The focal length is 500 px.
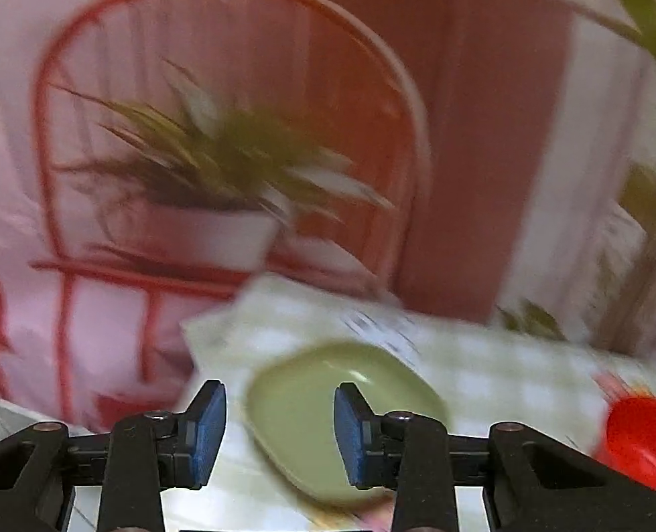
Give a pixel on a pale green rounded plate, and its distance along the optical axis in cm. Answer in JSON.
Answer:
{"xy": [310, 401], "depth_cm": 39.5}

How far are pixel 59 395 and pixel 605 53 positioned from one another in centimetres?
77.4

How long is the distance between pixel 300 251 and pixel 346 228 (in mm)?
60

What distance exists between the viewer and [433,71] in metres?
0.413

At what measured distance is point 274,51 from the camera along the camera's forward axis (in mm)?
415

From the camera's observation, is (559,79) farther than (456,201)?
No

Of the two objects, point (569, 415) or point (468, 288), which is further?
point (468, 288)

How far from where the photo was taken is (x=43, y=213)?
526 mm

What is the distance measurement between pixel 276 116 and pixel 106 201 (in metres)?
0.220

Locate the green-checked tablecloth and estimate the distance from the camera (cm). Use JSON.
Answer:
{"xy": [501, 378], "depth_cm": 45.9}

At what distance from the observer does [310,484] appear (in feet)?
1.036

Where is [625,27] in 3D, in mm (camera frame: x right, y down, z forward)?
(276, -215, 359)

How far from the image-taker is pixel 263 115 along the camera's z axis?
0.454 metres

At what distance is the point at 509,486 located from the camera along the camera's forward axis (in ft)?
0.242

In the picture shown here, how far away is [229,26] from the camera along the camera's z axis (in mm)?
402

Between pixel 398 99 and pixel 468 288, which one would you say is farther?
pixel 468 288

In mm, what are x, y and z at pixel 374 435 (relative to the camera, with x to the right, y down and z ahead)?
(11, 36, 103)

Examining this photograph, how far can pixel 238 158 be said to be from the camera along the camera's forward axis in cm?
48.3

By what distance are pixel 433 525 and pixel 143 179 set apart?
504 mm
